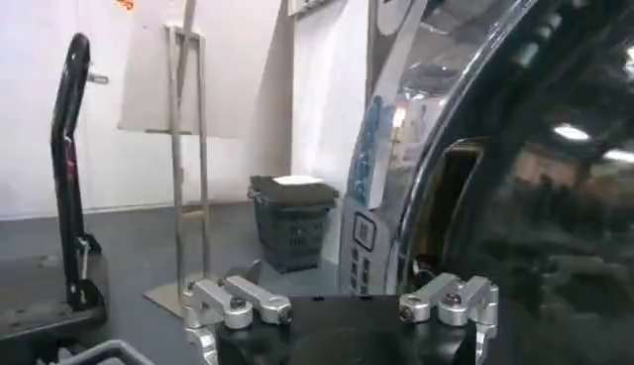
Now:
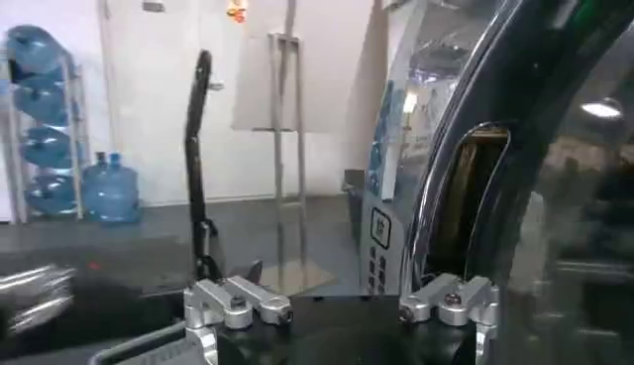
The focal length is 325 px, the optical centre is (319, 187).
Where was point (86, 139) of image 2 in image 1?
out of view
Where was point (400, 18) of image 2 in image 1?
[305, 28]
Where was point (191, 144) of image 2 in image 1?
[64, 145]
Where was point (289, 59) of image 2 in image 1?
[189, 56]
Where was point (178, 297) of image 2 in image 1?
[42, 334]
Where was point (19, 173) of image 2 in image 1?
out of view
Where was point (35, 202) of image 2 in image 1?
out of view
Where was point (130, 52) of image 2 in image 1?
out of view
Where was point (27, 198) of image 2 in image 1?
out of view
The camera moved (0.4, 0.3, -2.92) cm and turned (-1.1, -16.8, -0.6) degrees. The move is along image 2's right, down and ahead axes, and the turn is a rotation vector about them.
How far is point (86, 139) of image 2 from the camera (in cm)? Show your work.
In image 1: out of view, so can't triangulate
Depth by eye ~ 251.3 cm
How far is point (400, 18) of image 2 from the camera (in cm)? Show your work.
In image 1: (305, 28)
Lens distortion: small
Corrected for the turn = (305, 28) rotated by (1.1, 16.8, 0.6) degrees = (404, 15)
Parallax in x = 404 - 400 = 4 px, too small to triangulate
Depth by eye ~ 175.6 cm
